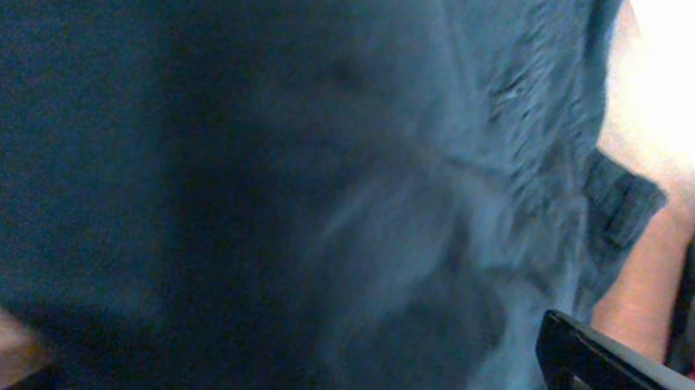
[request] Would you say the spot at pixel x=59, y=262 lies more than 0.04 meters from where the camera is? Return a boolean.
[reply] true
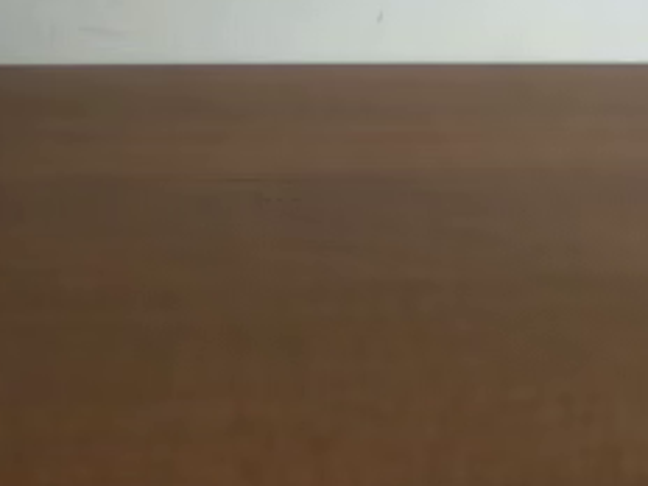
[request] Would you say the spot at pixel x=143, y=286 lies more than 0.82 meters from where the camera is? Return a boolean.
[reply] false
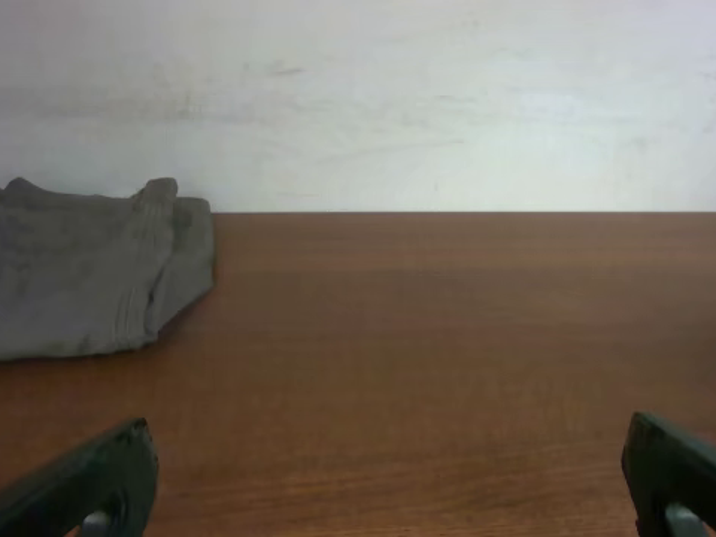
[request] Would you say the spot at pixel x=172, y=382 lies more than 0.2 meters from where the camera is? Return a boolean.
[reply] true
